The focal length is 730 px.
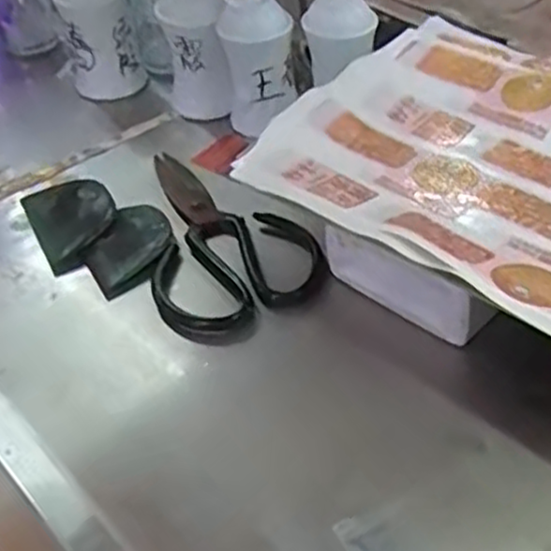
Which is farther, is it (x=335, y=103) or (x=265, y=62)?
(x=265, y=62)

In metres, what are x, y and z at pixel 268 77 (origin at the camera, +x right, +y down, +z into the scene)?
(-0.002, -0.150, 0.565)

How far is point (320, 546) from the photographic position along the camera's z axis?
339 millimetres

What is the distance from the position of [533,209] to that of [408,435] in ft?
0.499

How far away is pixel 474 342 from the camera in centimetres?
41.0

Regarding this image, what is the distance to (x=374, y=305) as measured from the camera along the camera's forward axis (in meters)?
0.445

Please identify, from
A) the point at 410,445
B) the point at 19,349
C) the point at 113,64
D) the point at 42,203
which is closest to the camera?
the point at 410,445

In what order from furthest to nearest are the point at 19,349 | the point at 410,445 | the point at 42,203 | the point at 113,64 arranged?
1. the point at 113,64
2. the point at 42,203
3. the point at 19,349
4. the point at 410,445

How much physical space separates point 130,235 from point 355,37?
8.53 inches

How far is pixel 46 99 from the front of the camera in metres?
0.694

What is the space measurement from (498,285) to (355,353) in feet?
0.353

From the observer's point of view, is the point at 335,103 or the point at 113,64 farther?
the point at 113,64

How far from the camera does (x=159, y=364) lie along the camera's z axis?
0.435 m

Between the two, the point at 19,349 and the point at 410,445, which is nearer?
the point at 410,445

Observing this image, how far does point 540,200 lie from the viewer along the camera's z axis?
0.420 m

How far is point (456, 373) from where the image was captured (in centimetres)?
40.3

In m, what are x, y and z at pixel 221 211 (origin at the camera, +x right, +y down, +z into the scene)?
(-0.035, -0.045, 0.530)

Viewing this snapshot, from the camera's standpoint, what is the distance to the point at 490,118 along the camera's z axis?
1.578 feet

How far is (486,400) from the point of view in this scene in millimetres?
386

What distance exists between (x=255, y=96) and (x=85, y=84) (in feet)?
0.550

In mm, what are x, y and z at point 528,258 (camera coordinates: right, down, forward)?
(137, -9, 382)

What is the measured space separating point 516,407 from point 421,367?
5.9 centimetres
